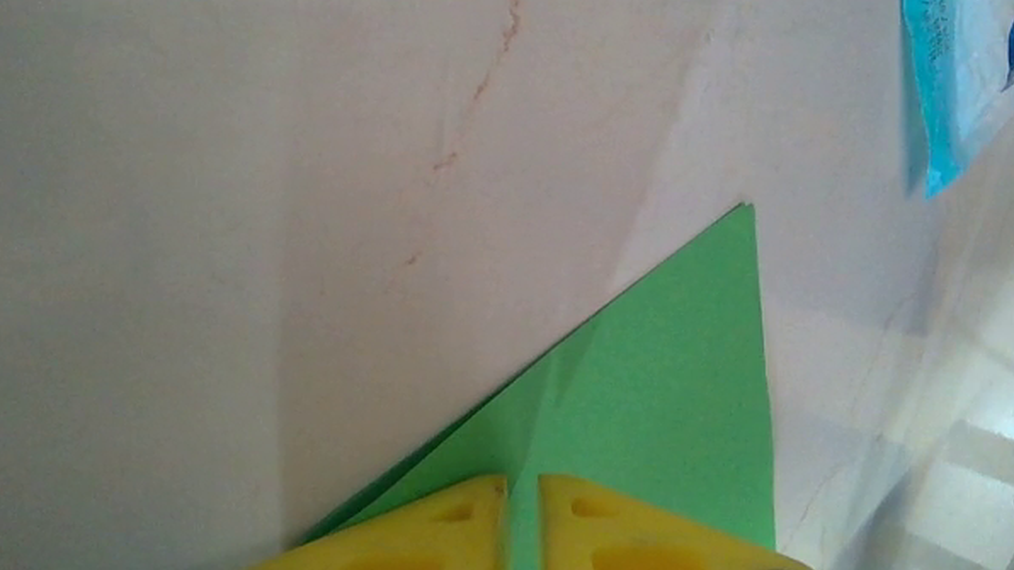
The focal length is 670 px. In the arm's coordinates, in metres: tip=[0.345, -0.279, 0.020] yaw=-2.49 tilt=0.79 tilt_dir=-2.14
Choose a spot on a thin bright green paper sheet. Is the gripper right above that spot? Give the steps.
Thin bright green paper sheet: pixel (645, 404)
Going straight down, the gripper lands at: (505, 500)
Gap right in the picture ≈ 0.032 m
Gap up in the picture ≈ 0.004 m
Picture right, in the arm's axes = (cos(yaw), sin(yaw)) = (cos(-2.49), sin(-2.49)) = (-0.795, -0.606)
Picture up, in the arm's axes = (-sin(yaw), cos(yaw)) = (0.606, -0.795)
Move = gap right * picture right + gap up * picture up = 0.032 * (-0.795, -0.606) + 0.004 * (0.606, -0.795) = (-0.023, -0.023) m
Goal = tip + move = (0.345, -0.279) + (-0.023, -0.023) = (0.322, -0.302) m
Length of the move = sqrt((-0.023)^2 + (-0.023)^2) = 0.033 m
Lined up (within 0.02 m)? 0.033 >= 0.02, so no
